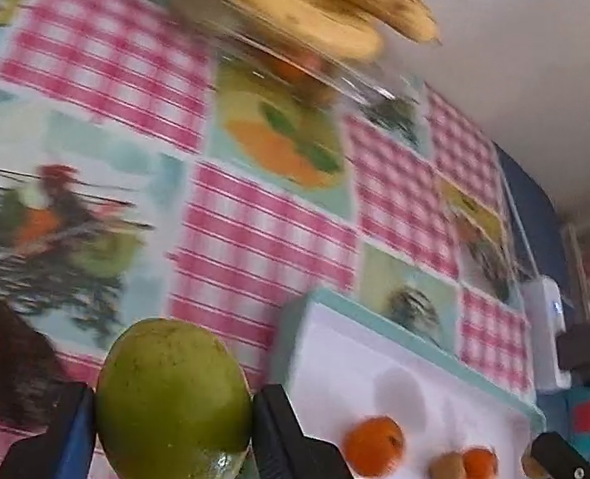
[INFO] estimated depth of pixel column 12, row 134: 22cm.
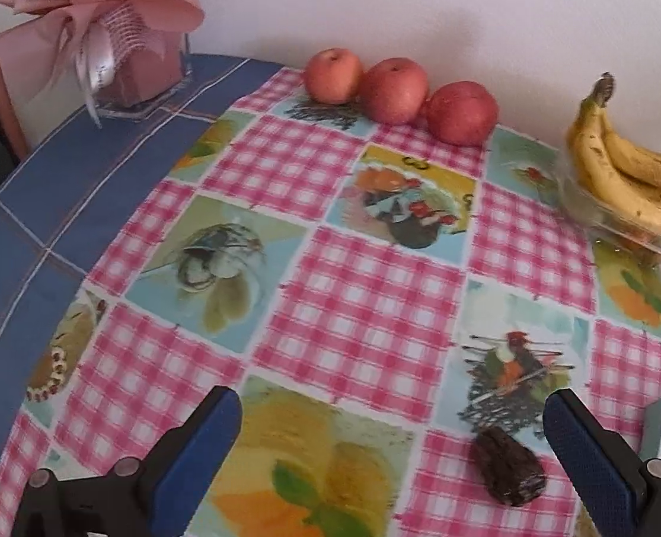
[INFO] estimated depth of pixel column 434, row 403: 22cm.
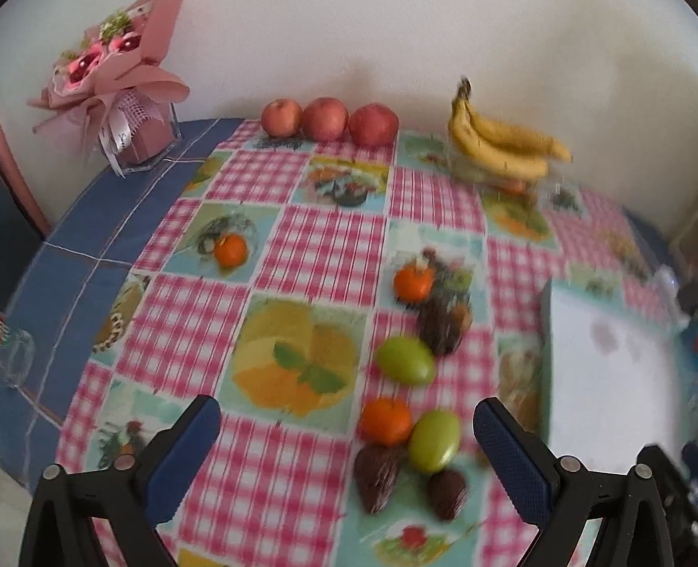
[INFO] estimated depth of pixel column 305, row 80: 46cm.
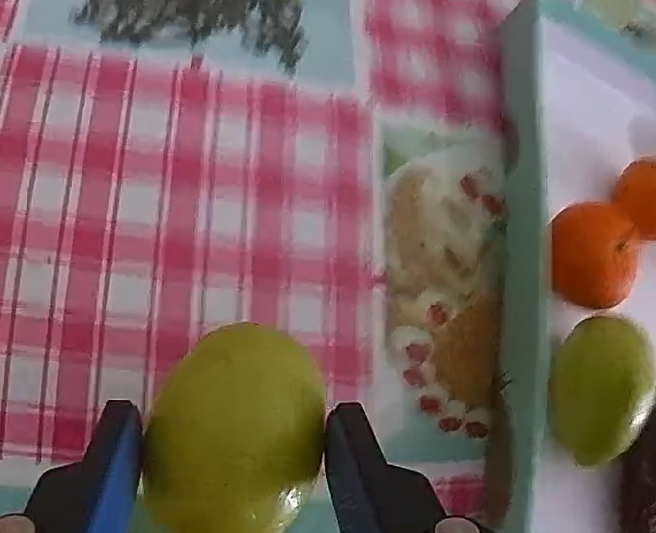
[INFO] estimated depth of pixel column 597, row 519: 21cm.
